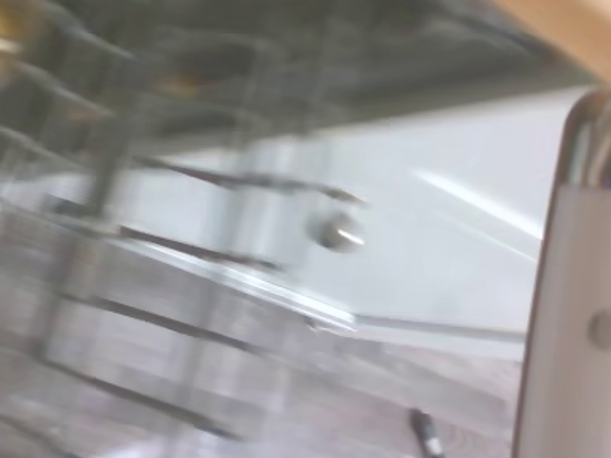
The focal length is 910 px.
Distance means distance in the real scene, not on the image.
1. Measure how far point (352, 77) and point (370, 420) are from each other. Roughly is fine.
41 in
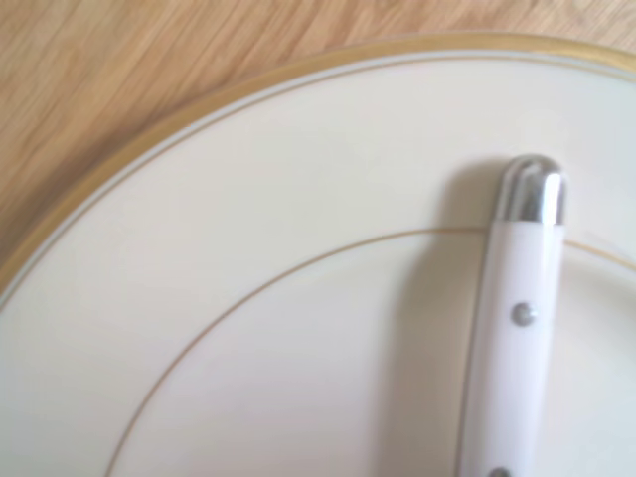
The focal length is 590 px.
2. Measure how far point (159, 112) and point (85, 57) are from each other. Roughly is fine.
1 in
